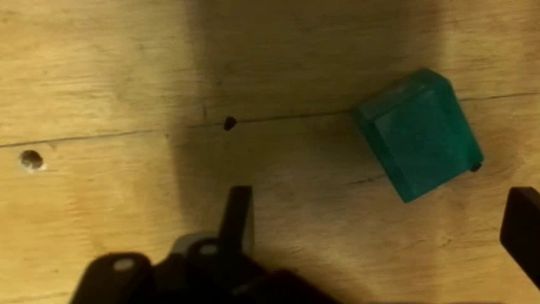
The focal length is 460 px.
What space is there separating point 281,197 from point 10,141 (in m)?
0.124

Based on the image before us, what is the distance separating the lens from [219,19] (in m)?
0.199

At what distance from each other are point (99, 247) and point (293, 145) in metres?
0.106

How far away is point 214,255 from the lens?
0.110 metres

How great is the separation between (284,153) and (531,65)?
117 millimetres

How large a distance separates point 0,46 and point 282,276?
0.566 feet

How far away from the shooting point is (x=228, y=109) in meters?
0.208

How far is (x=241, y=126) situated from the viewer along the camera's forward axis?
8.27 inches

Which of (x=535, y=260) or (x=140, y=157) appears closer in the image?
(x=535, y=260)

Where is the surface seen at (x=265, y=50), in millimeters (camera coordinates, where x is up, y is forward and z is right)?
(43, 202, -1)

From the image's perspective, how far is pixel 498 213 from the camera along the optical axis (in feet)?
0.720

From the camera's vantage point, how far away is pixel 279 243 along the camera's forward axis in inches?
8.87

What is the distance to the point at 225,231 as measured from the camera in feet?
0.406

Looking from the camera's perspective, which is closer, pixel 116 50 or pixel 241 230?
pixel 241 230

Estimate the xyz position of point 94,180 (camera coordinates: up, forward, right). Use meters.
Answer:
(-0.013, 0.217, -0.080)

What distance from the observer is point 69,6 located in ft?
0.653

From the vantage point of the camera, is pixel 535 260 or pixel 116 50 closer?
pixel 535 260

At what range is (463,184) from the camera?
21.6 cm

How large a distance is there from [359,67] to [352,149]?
37mm

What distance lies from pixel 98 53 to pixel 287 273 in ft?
0.484

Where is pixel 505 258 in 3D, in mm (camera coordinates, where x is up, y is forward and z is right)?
(-54, 227, 120)
